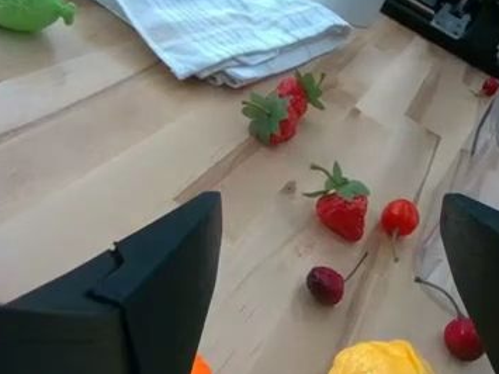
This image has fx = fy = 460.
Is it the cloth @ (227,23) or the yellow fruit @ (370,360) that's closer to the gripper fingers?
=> The yellow fruit
